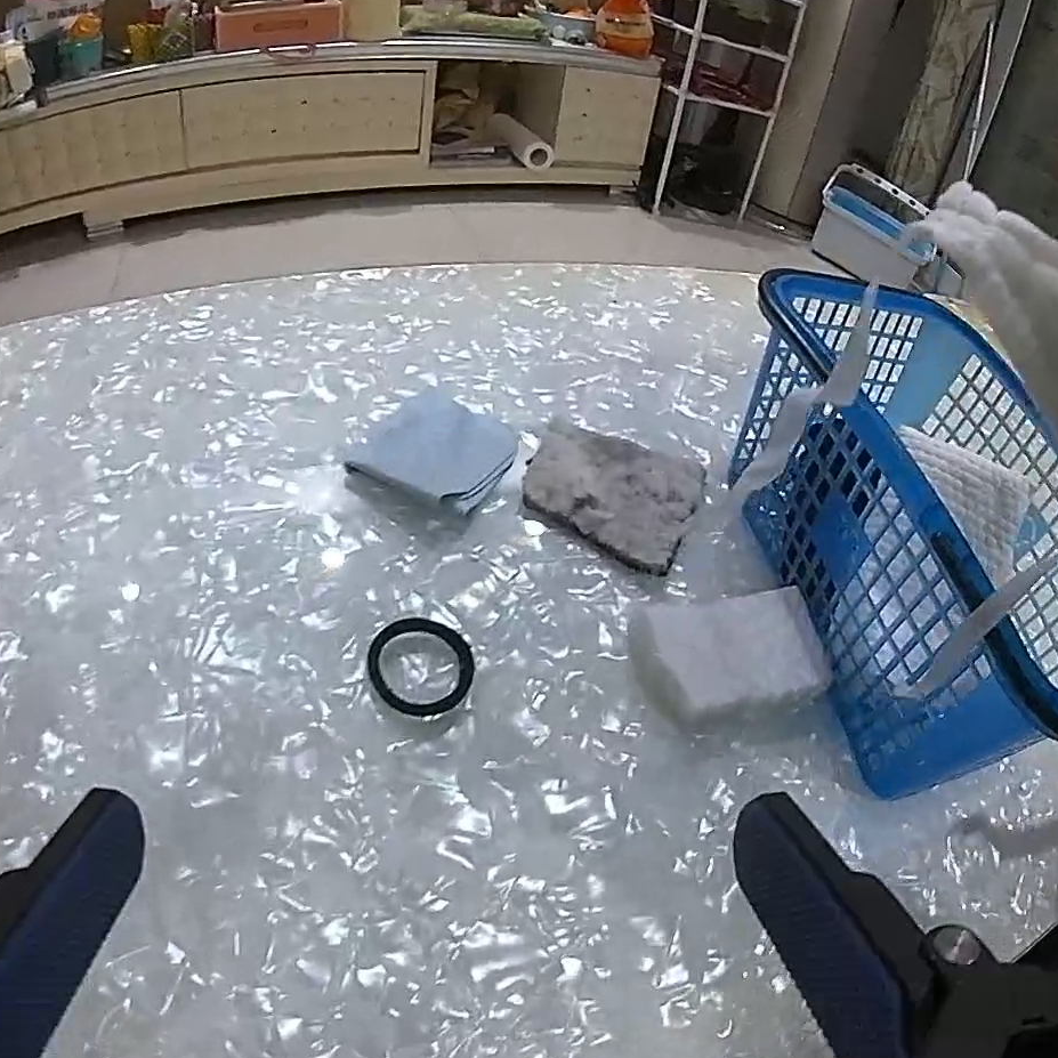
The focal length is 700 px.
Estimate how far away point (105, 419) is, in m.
0.390
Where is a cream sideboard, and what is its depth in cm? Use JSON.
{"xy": [309, 121], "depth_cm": 126.2}
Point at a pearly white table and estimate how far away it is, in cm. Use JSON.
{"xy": [81, 623], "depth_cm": 30.7}
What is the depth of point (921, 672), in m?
0.228
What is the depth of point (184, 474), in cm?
36.5
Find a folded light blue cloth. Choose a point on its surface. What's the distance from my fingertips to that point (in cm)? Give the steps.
Where the fingertips would meet: pixel (429, 769), depth ≈ 13.1 cm
Folded light blue cloth: pixel (435, 452), depth ≈ 37.6 cm
Ahead = object depth - fingertip depth = 37.6 - 13.1 = 24.5 cm
Right of the fingertips ≈ 0.3 cm
Down from the fingertips ≈ -10.8 cm
Total distance = √(ahead² + right² + down²) = √(24.5² + 0.3² + (-10.8)²) = 26.8 cm
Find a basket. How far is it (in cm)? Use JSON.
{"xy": [800, 469], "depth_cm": 29.8}
